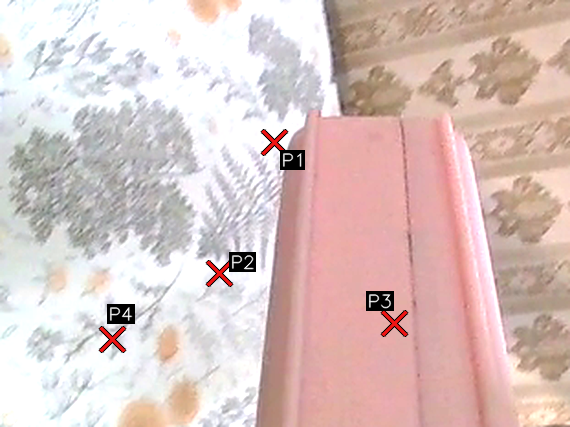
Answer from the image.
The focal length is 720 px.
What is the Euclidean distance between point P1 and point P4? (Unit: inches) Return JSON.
{"result_in": 9.5}
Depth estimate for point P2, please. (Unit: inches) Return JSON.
{"result_in": 19.9}
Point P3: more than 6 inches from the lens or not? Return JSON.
{"result": false}
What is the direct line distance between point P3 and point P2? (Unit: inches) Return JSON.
{"result_in": 16.8}
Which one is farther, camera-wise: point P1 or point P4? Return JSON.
{"result": "point P1"}
